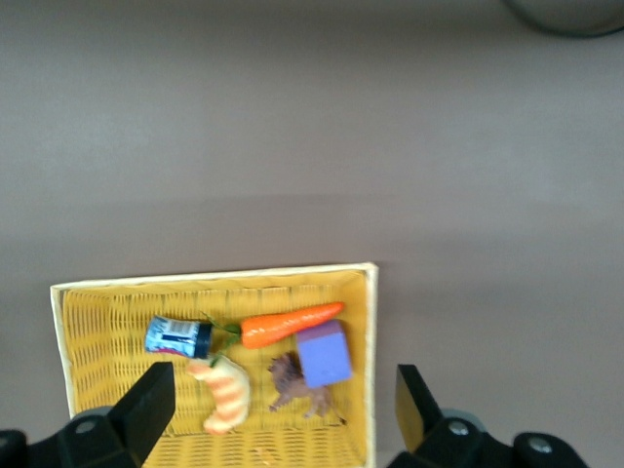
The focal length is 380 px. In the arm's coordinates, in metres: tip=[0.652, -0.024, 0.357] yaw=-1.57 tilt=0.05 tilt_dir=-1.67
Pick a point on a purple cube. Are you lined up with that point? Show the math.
Purple cube: pixel (322, 343)
Going straight down, the gripper lands at: (290, 247)
Gap right in the image ≈ 0.038 m
Gap up in the image ≈ -0.116 m
Image right, in the arm's axes = (cos(yaw), sin(yaw)) = (cos(-1.57), sin(-1.57)) = (0.001, -1.000)
Image up, in the arm's axes = (-sin(yaw), cos(yaw)) = (1.000, 0.001)
Move = gap right × image right + gap up × image up = 0.038 × (0.001, -1.000) + (-0.116) × (1.000, 0.001) = (-0.116, -0.038) m
Target = tip + move = (0.652, -0.024) + (-0.116, -0.038) = (0.536, -0.062) m
Length of the move = √((-0.116)² + (-0.038)²) = 0.122 m
Lined up (within 0.02 m)? 0.122 ≥ 0.02, so no
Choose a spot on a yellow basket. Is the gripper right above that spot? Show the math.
Yellow basket: pixel (102, 317)
Going straight down, the gripper lands at: (290, 247)
Gap right in the image ≈ -0.254 m
Gap up in the image ≈ -0.087 m
Image right, in the arm's axes = (cos(yaw), sin(yaw)) = (cos(-1.57), sin(-1.57)) = (0.001, -1.000)
Image up, in the arm's axes = (-sin(yaw), cos(yaw)) = (1.000, 0.001)
Move = gap right × image right + gap up × image up = -0.254 × (0.001, -1.000) + (-0.087) × (1.000, 0.001) = (-0.087, 0.254) m
Target = tip + move = (0.652, -0.024) + (-0.087, 0.254) = (0.565, 0.230) m
Length of the move = √((-0.087)² + 0.254²) = 0.268 m
Lined up (within 0.02 m)? 0.268 ≥ 0.02, so no
